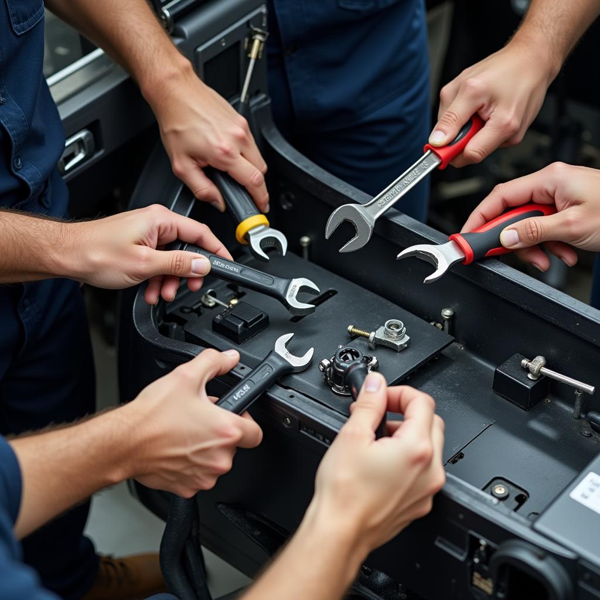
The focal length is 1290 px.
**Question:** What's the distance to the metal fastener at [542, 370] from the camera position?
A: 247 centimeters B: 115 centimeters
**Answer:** B

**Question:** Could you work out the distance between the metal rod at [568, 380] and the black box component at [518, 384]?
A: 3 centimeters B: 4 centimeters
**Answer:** B

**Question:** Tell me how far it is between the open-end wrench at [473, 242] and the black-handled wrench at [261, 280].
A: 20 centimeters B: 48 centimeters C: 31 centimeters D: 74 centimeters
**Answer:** A

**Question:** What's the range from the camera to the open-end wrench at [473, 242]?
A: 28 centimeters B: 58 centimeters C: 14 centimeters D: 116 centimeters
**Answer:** D

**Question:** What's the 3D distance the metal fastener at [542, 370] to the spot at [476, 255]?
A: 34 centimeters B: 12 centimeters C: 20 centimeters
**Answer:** B

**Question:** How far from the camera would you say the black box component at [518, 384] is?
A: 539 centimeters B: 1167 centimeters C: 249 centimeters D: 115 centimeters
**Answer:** D

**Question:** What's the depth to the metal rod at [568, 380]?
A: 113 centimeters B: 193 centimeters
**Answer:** A

